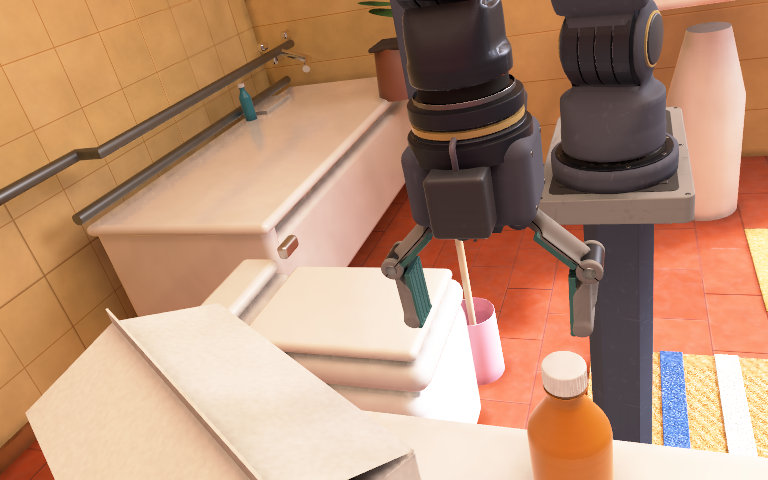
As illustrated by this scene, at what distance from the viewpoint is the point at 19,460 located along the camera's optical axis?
1.950 metres

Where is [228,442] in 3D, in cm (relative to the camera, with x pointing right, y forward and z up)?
(-8.8, 34.5, -11.5)

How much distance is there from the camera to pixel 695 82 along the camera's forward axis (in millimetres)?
2122

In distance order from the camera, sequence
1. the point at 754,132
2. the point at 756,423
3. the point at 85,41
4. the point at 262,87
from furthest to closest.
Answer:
the point at 262,87 > the point at 754,132 > the point at 85,41 > the point at 756,423

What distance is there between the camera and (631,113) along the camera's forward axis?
0.599m

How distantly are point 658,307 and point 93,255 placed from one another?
6.560 feet

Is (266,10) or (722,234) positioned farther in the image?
(266,10)

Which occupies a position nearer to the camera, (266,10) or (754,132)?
(754,132)

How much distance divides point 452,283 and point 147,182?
5.206 ft

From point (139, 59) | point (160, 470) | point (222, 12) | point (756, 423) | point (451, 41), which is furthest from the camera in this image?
point (222, 12)

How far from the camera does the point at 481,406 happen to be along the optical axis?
68.70 inches

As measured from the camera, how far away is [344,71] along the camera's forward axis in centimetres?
315.0

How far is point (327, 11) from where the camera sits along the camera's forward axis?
3013 millimetres

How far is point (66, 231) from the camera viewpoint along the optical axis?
2.156 metres

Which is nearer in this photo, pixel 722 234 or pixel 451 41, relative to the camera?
pixel 451 41

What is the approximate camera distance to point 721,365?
167.6 centimetres

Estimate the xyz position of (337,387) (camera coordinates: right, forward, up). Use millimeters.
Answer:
(-102, 1328, -323)

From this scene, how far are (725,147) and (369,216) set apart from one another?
1351 millimetres

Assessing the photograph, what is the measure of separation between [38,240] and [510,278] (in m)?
1.664

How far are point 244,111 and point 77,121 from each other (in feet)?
2.531

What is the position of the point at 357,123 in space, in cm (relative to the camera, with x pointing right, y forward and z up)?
(-10.7, 244.4, 46.9)

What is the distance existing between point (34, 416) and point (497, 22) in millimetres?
452

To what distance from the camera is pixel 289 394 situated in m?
0.427
